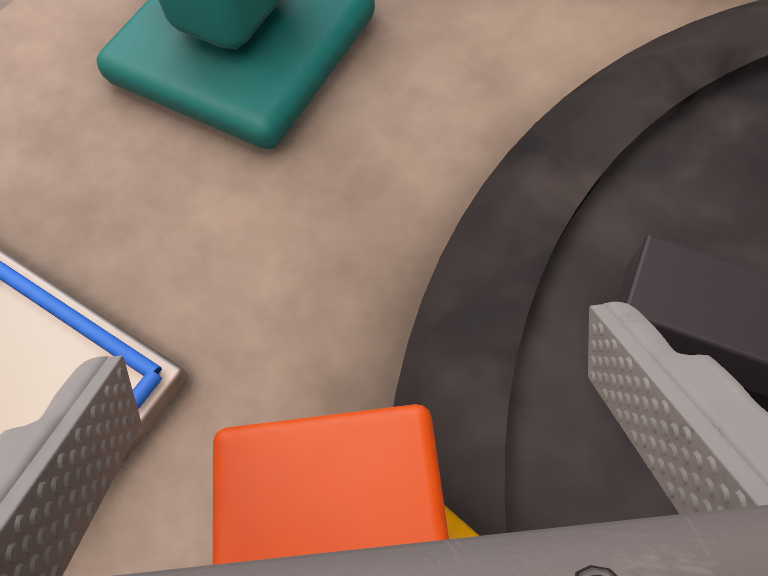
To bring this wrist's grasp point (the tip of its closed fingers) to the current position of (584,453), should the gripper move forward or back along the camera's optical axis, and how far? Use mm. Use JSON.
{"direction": "forward", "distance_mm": 93}

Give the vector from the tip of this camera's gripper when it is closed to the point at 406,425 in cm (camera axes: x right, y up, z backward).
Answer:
(1.2, -1.8, -1.5)

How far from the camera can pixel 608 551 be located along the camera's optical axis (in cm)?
7.0

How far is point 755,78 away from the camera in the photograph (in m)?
0.33

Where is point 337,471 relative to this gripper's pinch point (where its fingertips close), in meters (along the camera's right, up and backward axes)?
(-0.006, -0.029, -0.010)

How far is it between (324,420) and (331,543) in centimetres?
3.1

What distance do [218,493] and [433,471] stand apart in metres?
0.06

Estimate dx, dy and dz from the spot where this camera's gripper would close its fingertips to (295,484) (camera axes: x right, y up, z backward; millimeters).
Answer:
(-17, -32, -10)

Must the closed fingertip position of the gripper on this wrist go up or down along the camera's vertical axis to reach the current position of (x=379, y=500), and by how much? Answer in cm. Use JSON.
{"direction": "down", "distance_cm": 3.5}

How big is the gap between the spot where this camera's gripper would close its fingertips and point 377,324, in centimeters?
17.8

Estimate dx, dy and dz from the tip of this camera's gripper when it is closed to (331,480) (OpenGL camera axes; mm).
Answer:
(-8, -31, -9)

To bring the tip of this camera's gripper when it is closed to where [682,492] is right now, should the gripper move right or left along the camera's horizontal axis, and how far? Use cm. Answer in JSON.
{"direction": "right", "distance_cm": 5.8}

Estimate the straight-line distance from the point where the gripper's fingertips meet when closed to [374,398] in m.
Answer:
0.17

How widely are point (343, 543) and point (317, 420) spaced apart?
0.105 ft

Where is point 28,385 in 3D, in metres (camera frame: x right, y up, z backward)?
(-0.172, -0.047, -0.322)

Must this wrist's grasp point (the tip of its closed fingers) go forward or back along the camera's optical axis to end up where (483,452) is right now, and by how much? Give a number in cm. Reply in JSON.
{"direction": "forward", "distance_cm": 8.7}

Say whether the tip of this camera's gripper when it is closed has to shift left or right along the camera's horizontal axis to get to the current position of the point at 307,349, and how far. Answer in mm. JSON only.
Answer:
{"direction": "left", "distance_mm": 33}

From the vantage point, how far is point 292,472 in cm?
17.4

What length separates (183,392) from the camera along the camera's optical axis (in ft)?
1.08

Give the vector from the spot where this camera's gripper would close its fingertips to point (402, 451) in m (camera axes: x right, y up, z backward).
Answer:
(0.010, -0.024, -0.012)
